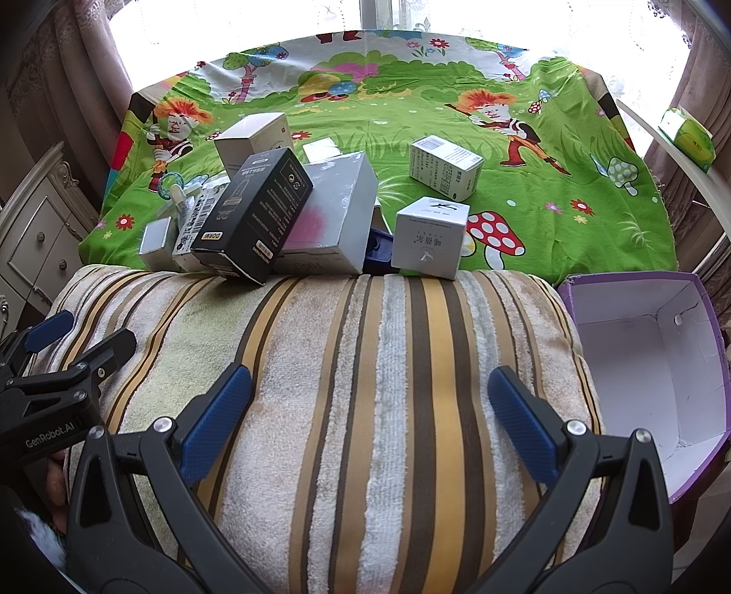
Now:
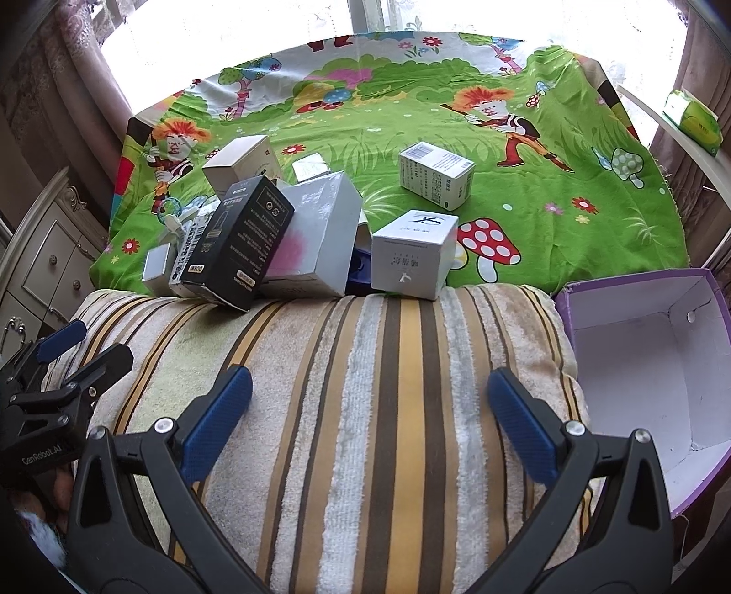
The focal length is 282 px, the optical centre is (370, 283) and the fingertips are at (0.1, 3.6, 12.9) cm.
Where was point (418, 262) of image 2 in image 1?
[441, 241]
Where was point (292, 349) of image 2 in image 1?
[318, 322]
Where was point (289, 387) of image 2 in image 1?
[318, 360]
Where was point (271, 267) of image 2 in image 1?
[289, 240]
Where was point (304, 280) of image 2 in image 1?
[324, 253]
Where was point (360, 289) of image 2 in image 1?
[376, 269]
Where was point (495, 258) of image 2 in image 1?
[501, 248]
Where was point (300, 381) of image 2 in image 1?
[330, 354]
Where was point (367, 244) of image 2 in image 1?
[382, 226]
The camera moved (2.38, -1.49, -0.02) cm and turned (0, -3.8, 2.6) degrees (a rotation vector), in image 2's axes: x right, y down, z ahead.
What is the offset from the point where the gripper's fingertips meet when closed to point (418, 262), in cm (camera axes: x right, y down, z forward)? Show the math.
Match in image 1: (441, 241)
Lens distortion: small
With the camera's turn undone = (441, 241) rotated by (0, 3.8, -2.6) degrees = (459, 237)
Shift in x = 459 − 418 = 41 px
Pixels from centre = 459 − 370 = 89 px
Depth = (focal length × move right − pixels from centre × move ahead) ÷ shift = (282 × 2.38 − 89 × (-0.02)) ÷ 41 = (671.16 − (-1.78)) ÷ 41 = 672.94 ÷ 41 = 16.4 cm
Right of the camera = (x − centre x) × depth ÷ focal length = (418 − 370) × 16.4 ÷ 282 = 2.8 cm
Down from the camera = (y − centre y) × depth ÷ focal length = (262 − 283) × 16.4 ÷ 282 = -1.2 cm
From the fingertips = (right, down, depth) − fingertips = (2.8, -1.2, 16.4) − (0.1, 3.6, 12.9) = (2.7, -4.8, 3.5) cm
Is that point where the fingertips would close? no
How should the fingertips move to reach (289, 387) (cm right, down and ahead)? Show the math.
Match in image 1: (318, 360)
Lens distortion: too large to triangulate
Depth ≈ 10.9 cm
Right of the camera ≈ -3.4 cm
Down from the camera ≈ 4.3 cm
From the fingertips = (right, down, depth) − fingertips = (-3.4, 4.3, 10.9) − (0.1, 3.6, 12.9) = (-3.5, 0.7, -2.0) cm
Is that point where the fingertips would close? maybe
